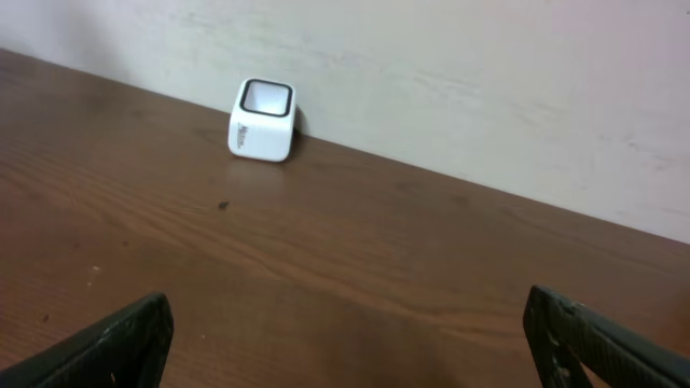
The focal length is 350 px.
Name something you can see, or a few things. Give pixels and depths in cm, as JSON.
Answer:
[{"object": "plain pale wall", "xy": [486, 65], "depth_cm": 52.0}, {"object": "white wall", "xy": [432, 65], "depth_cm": 53.5}]

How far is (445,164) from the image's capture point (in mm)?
603

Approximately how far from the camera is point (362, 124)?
1.974 ft

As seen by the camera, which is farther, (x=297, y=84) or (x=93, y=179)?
(x=297, y=84)

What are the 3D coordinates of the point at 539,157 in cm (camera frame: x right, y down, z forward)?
(32.1, -5.6, 56.5)

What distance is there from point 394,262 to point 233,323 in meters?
0.18

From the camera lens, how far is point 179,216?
1.227 ft

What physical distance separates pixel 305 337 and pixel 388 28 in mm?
450

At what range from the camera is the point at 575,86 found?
50.8cm

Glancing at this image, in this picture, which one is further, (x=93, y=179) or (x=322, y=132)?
(x=322, y=132)

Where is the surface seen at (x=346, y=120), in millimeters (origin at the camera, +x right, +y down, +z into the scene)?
(9, -125, 605)

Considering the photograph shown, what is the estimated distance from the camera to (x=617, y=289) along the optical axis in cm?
42.5

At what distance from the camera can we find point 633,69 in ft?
1.59

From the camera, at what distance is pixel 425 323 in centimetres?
31.7

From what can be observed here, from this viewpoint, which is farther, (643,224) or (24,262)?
(643,224)

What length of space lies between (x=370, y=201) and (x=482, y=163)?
232 millimetres

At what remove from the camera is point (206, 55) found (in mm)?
604

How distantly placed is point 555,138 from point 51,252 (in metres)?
0.65
